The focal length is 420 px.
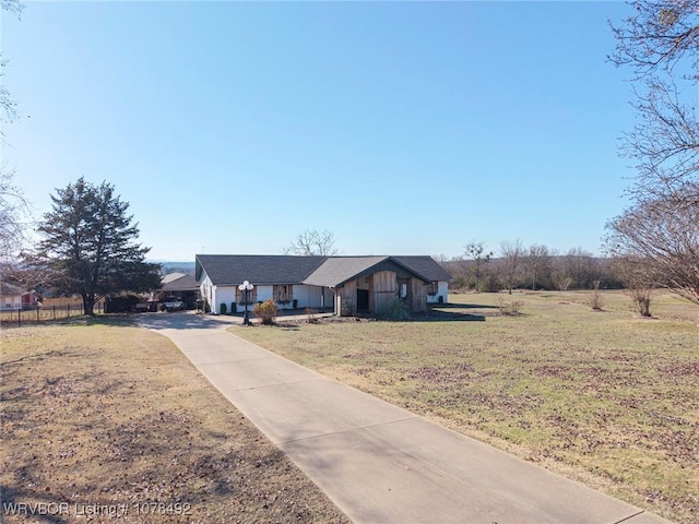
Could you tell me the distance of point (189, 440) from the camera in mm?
6301

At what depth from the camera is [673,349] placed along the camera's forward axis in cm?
1485

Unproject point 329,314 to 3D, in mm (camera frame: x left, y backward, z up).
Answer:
(1333, -27562, -3495)

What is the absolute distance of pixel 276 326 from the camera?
2216 cm

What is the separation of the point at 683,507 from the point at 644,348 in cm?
1290

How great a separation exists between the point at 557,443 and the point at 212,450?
5003mm

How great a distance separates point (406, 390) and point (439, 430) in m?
2.54

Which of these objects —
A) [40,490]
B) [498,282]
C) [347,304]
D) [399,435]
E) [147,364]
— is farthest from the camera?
[498,282]

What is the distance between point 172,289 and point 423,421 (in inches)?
1418

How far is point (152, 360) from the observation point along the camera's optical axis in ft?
42.2

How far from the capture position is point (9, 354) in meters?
13.1

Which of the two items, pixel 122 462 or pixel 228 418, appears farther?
pixel 228 418

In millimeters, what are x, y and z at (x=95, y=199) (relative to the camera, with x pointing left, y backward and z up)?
(19469, -32031, 4815)

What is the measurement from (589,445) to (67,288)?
34.4 metres

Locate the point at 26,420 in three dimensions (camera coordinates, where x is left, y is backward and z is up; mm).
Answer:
(5456, -7062, -2686)

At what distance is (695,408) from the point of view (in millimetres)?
7961

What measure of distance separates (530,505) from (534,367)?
7914 mm

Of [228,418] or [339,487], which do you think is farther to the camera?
[228,418]

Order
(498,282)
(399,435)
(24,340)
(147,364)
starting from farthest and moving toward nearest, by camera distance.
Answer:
(498,282) → (24,340) → (147,364) → (399,435)

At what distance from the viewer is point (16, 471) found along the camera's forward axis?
5230 mm

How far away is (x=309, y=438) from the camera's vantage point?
634 cm

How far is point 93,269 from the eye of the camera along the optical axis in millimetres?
31734
